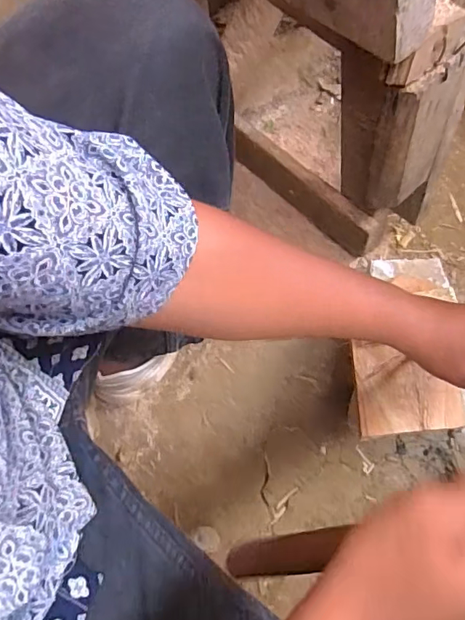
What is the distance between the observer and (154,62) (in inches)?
12.09

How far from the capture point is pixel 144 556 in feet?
1.297

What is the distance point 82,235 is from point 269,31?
0.620 m

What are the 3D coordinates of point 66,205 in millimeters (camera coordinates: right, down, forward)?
(-77, -52, 242)

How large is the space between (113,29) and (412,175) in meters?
0.350

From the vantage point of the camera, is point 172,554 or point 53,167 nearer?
point 53,167

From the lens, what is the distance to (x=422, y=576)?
23.9 centimetres

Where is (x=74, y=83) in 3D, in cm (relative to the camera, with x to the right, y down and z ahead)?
(-9.6, -14.2, 30.5)

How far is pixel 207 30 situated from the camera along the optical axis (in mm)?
326

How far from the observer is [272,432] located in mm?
678

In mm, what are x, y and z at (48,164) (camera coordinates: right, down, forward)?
(-85, -70, 237)

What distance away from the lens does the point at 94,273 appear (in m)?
0.264

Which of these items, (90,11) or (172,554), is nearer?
(90,11)

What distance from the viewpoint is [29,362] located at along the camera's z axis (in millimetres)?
357

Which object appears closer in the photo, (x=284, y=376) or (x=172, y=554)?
(x=172, y=554)

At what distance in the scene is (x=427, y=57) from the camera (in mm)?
357

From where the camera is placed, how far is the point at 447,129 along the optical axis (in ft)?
1.575

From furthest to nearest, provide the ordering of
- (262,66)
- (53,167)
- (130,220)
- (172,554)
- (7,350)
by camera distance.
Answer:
(262,66)
(172,554)
(7,350)
(130,220)
(53,167)

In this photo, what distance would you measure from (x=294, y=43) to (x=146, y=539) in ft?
2.587

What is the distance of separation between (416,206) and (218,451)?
41.2 cm

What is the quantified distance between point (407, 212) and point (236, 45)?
1.151ft

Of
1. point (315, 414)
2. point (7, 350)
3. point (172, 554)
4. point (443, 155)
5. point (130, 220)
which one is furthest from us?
point (315, 414)

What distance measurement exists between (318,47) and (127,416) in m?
0.671
